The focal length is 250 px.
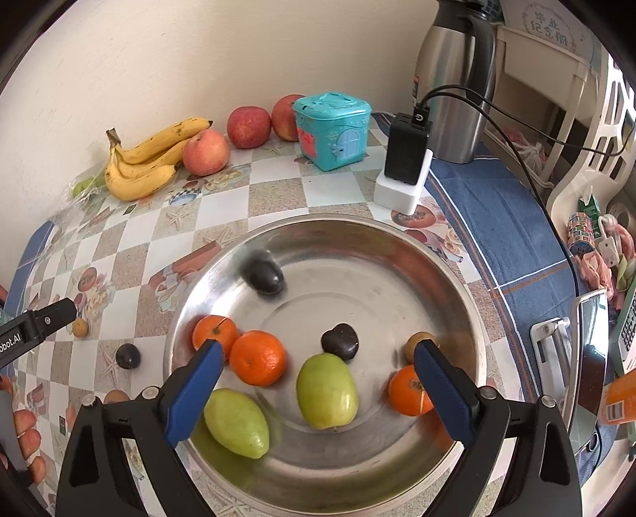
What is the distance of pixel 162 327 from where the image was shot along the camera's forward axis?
193mm

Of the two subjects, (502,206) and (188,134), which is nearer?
(502,206)

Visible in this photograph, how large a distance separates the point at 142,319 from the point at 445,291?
0.928 ft

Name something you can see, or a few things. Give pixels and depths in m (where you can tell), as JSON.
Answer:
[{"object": "blurred dark plum", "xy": [264, 275], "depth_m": 0.196}, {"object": "small brown fruit", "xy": [414, 341]}, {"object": "steel bowl", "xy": [398, 239], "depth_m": 0.195}]

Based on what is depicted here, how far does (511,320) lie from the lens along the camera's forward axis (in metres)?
0.173

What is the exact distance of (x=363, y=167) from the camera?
30.7 centimetres

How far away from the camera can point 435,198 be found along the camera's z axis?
268mm

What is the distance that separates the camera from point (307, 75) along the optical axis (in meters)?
0.350

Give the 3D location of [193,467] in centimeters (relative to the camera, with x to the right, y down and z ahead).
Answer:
(-9.9, 16.2, 12.0)

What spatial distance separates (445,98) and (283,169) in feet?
0.858

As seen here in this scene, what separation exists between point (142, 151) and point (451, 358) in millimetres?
504

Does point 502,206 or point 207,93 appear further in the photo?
point 207,93

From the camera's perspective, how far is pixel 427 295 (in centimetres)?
18.4

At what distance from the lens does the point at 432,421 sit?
130 millimetres

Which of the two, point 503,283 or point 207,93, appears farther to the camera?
point 207,93

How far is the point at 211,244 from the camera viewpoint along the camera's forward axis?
0.244 meters

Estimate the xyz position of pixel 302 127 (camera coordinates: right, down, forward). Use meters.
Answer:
(-0.019, -0.165, 0.275)

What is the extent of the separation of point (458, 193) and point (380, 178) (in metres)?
0.118
